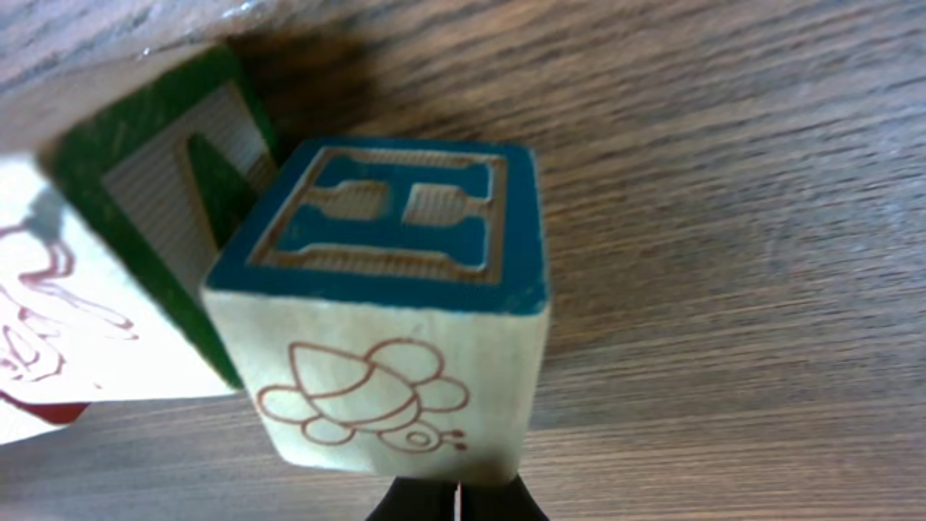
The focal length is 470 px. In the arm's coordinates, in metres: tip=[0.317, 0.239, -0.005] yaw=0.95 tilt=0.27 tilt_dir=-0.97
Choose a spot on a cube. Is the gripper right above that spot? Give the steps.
Cube: at (378, 294)
Where the gripper would land: (460, 405)
Offset right in the picture ≈ -0.004 m
Offset up in the picture ≈ 0.060 m
Picture right, in the arm's axes = (cos(yaw), sin(yaw)) = (cos(0.95), sin(0.95)) = (0.582, 0.813)
Picture up, in the arm's axes = (-sin(yaw), cos(yaw)) = (-0.813, 0.582)
Move = offset right · picture right + offset up · picture up = -0.004 · (0.582, 0.813) + 0.060 · (-0.813, 0.582) = (-0.051, 0.032) m
Target = tip + move = (0.317, 0.239) + (-0.051, 0.032) = (0.266, 0.271) m
Distance to move = √((-0.051)² + 0.032²) = 0.060 m
Lined up (within 0.02 m)? 0.060 ≥ 0.02, so no
